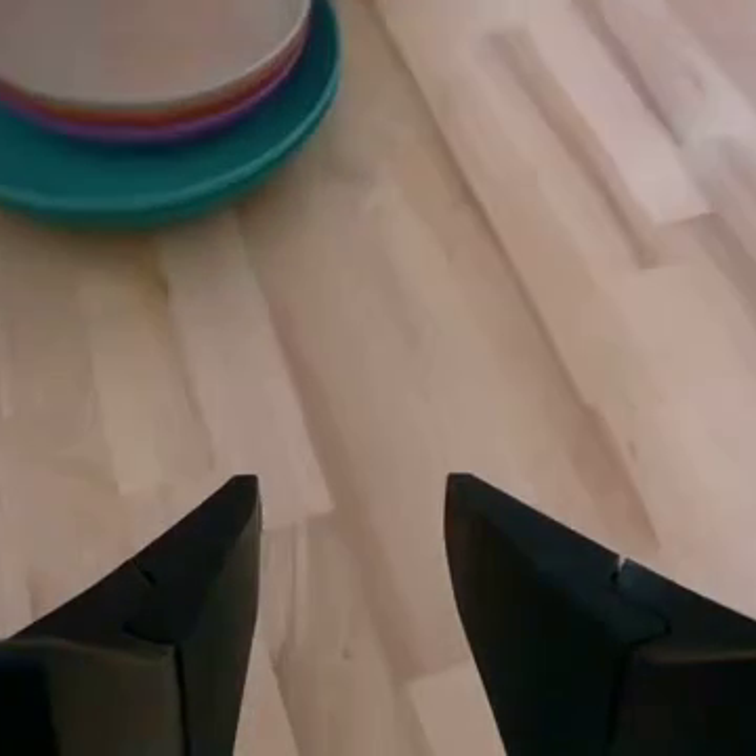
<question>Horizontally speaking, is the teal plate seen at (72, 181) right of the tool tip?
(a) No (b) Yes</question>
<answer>a</answer>
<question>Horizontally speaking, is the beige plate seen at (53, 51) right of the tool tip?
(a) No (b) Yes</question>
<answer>a</answer>
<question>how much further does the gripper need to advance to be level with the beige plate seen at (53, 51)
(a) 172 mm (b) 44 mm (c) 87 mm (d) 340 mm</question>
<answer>d</answer>
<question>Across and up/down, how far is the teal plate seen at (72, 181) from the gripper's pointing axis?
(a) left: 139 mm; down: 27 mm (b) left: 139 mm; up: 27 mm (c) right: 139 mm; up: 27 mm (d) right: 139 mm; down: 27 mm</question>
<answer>b</answer>
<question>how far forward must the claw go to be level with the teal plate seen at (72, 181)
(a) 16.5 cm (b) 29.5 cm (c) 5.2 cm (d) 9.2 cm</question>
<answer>b</answer>
